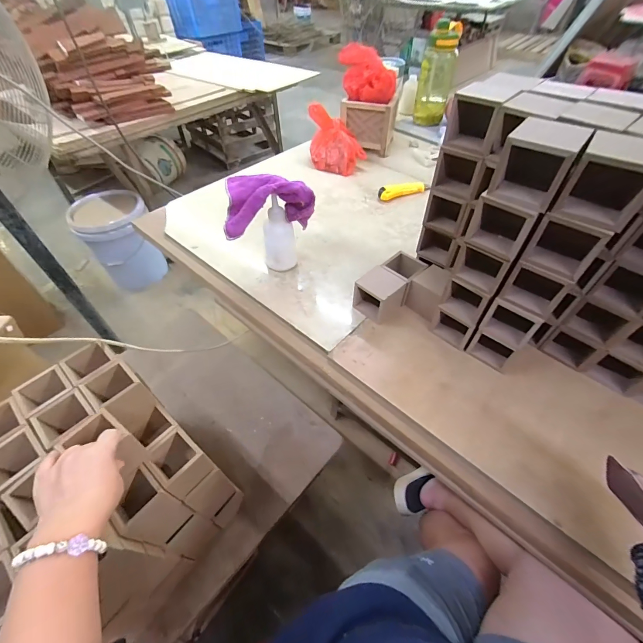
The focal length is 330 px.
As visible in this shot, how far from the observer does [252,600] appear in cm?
86.2

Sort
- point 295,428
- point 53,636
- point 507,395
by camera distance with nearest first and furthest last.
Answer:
1. point 53,636
2. point 507,395
3. point 295,428

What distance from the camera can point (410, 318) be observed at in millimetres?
548

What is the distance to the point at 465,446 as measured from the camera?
421 millimetres

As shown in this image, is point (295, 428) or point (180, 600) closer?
point (180, 600)

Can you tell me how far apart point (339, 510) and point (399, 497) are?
14.55 inches

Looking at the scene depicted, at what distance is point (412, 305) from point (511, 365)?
0.569 feet

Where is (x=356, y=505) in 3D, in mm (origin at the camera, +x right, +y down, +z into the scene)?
(109, 578, 1023)

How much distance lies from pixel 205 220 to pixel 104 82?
0.907m

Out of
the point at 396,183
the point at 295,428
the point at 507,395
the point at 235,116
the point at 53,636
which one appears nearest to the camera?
the point at 53,636

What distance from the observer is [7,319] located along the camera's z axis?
2.705 feet

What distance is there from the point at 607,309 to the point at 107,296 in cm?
183.0

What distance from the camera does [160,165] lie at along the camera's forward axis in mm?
2027

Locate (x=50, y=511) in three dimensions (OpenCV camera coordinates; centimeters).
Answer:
(-23.9, 16.8, 28.7)

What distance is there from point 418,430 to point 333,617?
239 millimetres

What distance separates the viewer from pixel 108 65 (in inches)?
46.09

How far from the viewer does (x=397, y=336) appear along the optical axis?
522 millimetres

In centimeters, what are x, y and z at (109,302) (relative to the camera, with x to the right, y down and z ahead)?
(-103.7, -9.1, 159.2)

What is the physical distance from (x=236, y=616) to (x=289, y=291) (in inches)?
33.96

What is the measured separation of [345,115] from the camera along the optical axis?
903 mm

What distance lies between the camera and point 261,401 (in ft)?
2.512

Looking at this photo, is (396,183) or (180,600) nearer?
(180,600)

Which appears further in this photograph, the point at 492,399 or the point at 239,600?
the point at 239,600
